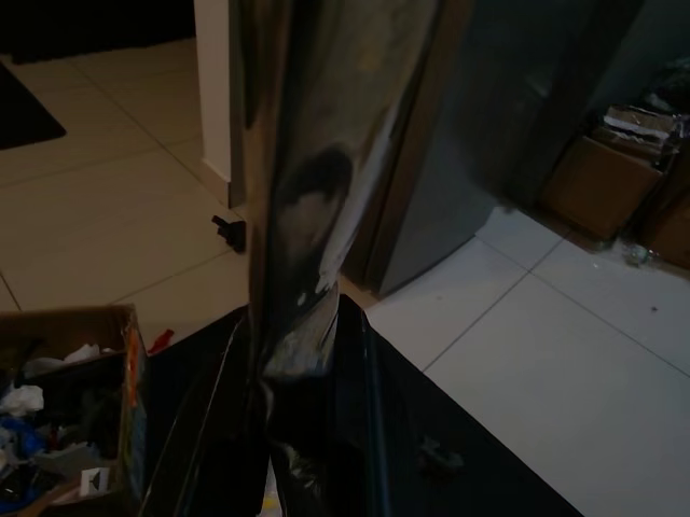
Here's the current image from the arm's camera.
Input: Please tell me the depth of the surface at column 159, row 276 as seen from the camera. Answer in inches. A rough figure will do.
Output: I'd say 37 in.
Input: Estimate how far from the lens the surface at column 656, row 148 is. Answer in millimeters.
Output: About 1110 mm from the camera.
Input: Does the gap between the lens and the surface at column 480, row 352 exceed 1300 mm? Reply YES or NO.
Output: NO
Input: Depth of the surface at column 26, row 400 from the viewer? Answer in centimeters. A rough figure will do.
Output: Somewhere near 61 cm.
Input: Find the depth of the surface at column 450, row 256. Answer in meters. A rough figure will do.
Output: It's about 1.10 m away.
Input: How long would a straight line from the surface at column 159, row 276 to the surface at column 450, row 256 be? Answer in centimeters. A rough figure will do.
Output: I get 69 cm.
